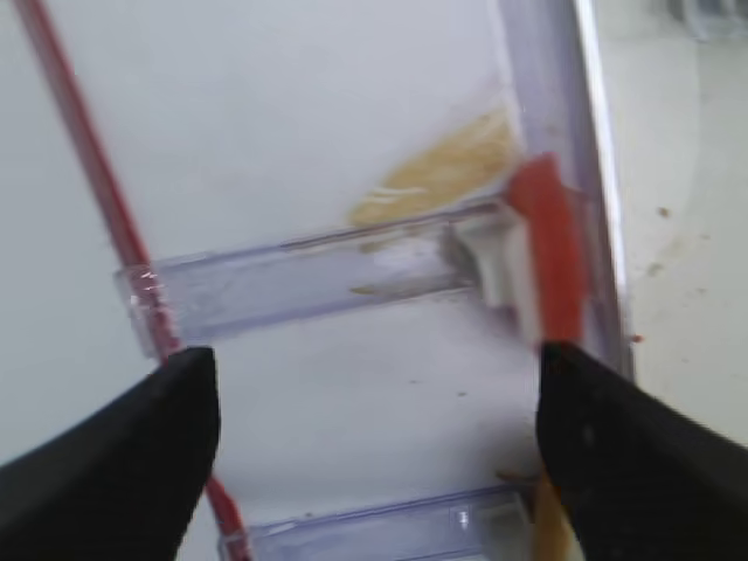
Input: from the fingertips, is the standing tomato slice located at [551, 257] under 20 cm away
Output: Yes
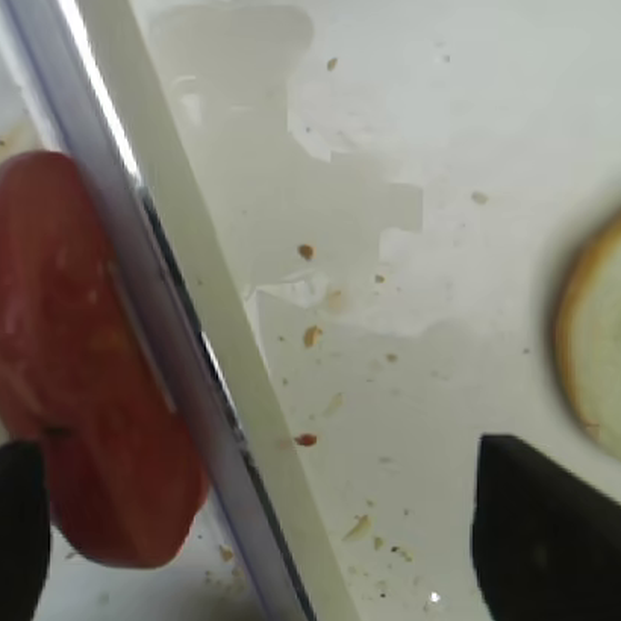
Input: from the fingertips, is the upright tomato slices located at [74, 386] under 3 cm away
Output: No
